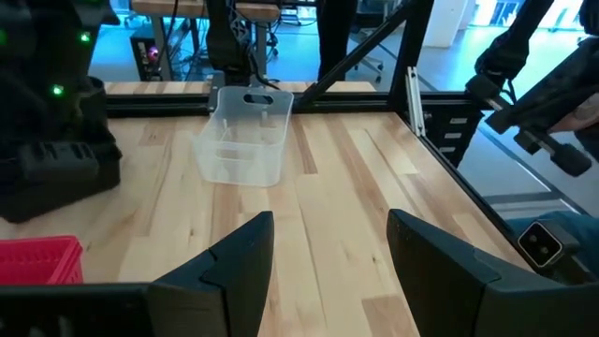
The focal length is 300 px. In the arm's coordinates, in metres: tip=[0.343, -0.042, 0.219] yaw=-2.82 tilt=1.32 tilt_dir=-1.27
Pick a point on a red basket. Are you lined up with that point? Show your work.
Red basket: pixel (40, 261)
Going straight down, the gripper lands: below the image
Error right in the image ≈ -0.253 m
Error up in the image ≈ 0.111 m
Image right, in the arm's axes = (cos(yaw), sin(yaw)) = (cos(-2.82), sin(-2.82)) = (-0.949, -0.316)
Image up, in the arm's axes = (-sin(yaw), cos(yaw)) = (0.316, -0.949)
Move = error right × image right + error up × image up = -0.253 × (-0.949, -0.316) + 0.111 × (0.316, -0.949) = (0.275, -0.025) m
Target = tip + move = (0.343, -0.042) + (0.275, -0.025) = (0.618, -0.067) m
Length of the move = √(0.275² + (-0.025)²) = 0.276 m
Lined up (within 0.02 m)? 0.276 ≥ 0.02, so no
